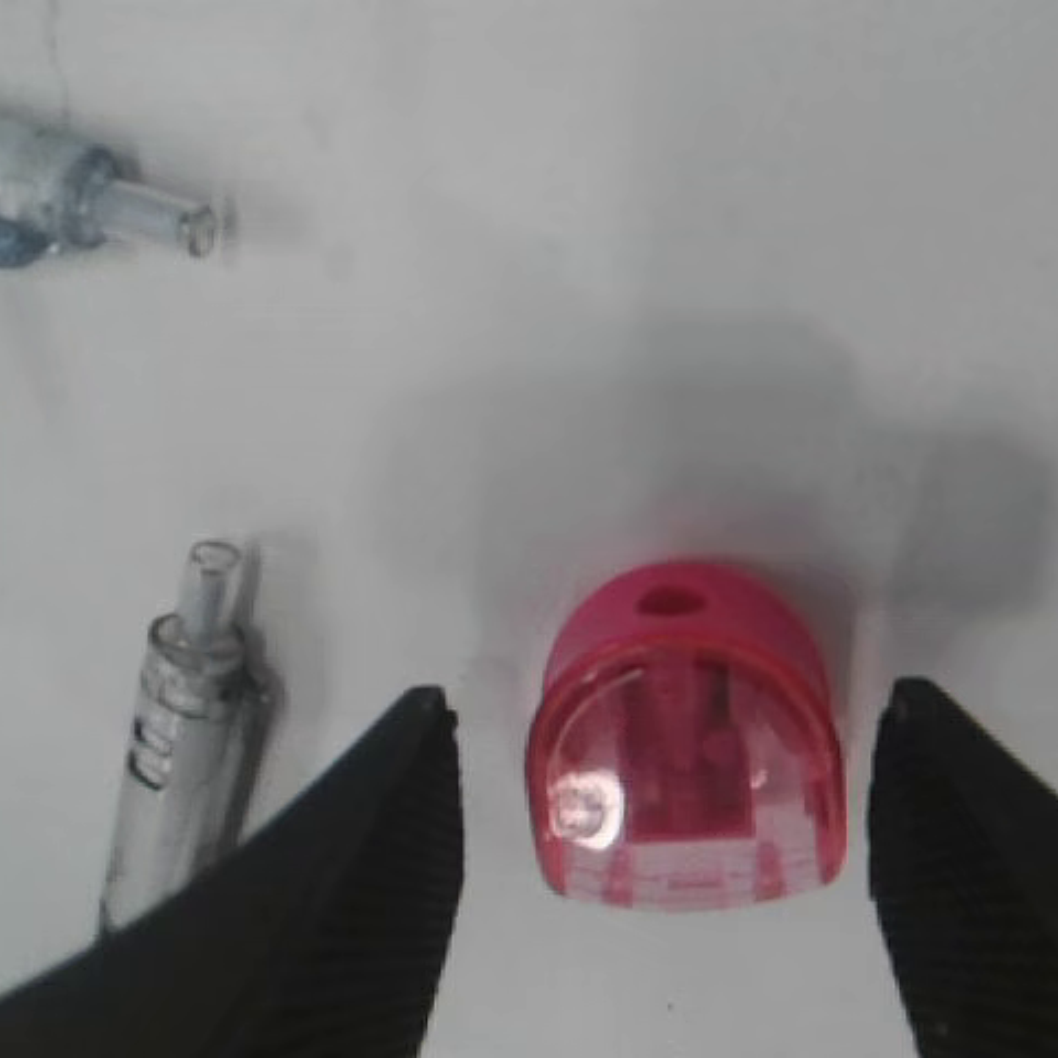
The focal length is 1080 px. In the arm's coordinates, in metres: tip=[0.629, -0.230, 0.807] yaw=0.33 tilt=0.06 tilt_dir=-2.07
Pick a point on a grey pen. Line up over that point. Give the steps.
Grey pen: at (195, 737)
Where the gripper would land: (662, 715)
Offset right in the image: about -0.057 m
Offset up in the image: about -0.010 m
Image right, in the arm's axes = (cos(yaw), sin(yaw)) = (cos(0.33), sin(0.33)) = (0.946, 0.324)
Image up, in the arm's axes = (-sin(yaw), cos(yaw)) = (-0.324, 0.946)
Move = offset right * image right + offset up * image up = -0.057 * (0.946, 0.324) + (-0.010) * (-0.324, 0.946) = (-0.051, -0.028) m
Target = tip + move = (0.629, -0.230) + (-0.051, -0.028) = (0.578, -0.258) m
Length of the move = sqrt((-0.051)^2 + (-0.028)^2) = 0.058 m
Lined up to begin with (within 0.02 m)? 0.058 >= 0.02, so no
